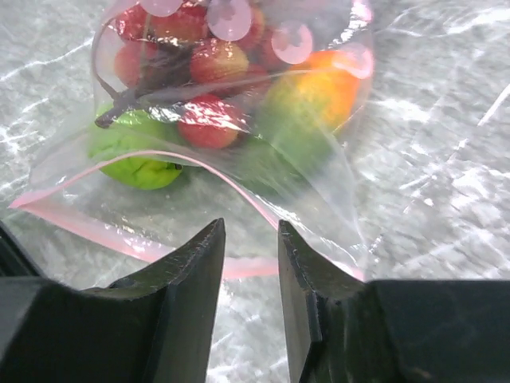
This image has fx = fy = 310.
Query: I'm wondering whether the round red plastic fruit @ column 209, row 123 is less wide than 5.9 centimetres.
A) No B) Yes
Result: B) Yes
